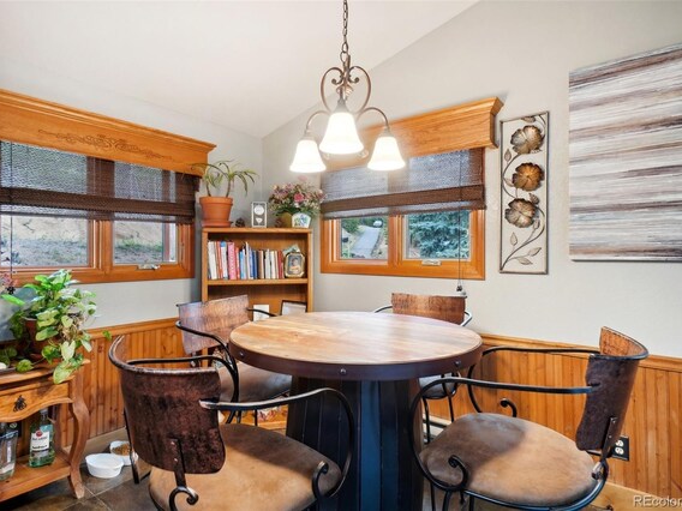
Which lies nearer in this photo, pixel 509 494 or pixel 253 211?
pixel 509 494

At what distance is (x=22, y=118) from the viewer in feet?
7.08

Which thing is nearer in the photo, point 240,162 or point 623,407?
point 623,407

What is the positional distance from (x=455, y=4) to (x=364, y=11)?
0.60m

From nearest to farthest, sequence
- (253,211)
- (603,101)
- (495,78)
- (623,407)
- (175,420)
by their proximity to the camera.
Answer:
1. (175,420)
2. (623,407)
3. (603,101)
4. (495,78)
5. (253,211)

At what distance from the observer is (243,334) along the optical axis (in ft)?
5.47

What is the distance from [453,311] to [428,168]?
1016 millimetres

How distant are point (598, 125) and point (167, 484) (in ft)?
8.18

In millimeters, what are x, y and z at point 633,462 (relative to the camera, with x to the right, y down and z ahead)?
(1470, 1044, 2082)

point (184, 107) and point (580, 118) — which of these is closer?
point (580, 118)

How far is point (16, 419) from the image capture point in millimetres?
1831

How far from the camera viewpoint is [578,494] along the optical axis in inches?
46.3

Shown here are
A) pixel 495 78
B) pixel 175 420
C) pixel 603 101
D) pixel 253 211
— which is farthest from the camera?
pixel 253 211

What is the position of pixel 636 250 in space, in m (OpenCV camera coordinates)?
(1.47, -0.03, 2.05)

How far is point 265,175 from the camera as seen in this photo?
3635mm

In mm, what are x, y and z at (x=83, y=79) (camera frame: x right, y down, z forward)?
(-1592, -1086, 2423)

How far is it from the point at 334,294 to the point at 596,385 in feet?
7.41

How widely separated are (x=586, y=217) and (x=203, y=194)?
2617 mm

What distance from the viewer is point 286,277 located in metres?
3.22

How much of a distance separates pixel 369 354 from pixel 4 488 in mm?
1893

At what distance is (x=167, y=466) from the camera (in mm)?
1026

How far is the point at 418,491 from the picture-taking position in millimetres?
1601

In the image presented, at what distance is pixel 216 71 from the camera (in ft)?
8.82
